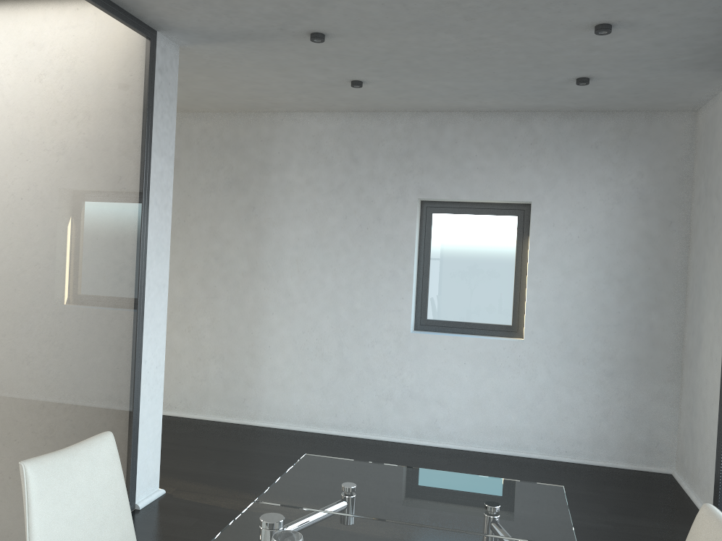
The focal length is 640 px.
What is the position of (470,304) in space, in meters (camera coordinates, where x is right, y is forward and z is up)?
(0.91, 5.35, -0.28)

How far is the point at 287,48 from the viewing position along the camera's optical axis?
3783 millimetres

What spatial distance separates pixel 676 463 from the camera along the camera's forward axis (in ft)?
15.7

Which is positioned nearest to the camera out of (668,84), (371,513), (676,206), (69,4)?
(371,513)

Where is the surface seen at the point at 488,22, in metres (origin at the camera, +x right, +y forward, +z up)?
(0.64, 3.21, 1.24)

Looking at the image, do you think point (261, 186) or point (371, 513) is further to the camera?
point (261, 186)

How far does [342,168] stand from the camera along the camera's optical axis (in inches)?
211

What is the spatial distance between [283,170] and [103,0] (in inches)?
97.8

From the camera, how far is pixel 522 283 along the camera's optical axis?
17.2ft

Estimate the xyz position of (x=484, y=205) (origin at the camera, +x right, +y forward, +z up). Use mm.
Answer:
(1016, 5302, 541)

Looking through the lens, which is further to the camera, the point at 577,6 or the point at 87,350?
the point at 87,350

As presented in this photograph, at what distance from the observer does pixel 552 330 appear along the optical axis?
4.99 metres

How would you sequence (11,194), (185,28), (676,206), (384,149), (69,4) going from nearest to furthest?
(11,194), (69,4), (185,28), (676,206), (384,149)

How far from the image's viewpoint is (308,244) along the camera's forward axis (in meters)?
5.44

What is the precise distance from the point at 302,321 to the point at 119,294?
223cm

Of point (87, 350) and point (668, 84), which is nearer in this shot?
point (87, 350)

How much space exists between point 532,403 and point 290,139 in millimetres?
2947

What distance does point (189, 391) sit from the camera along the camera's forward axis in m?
5.70

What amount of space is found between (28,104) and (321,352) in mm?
3243

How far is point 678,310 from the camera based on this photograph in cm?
479

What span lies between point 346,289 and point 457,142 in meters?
1.50

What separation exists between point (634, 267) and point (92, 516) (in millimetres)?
4274

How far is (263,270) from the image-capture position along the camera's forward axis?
5.54 meters
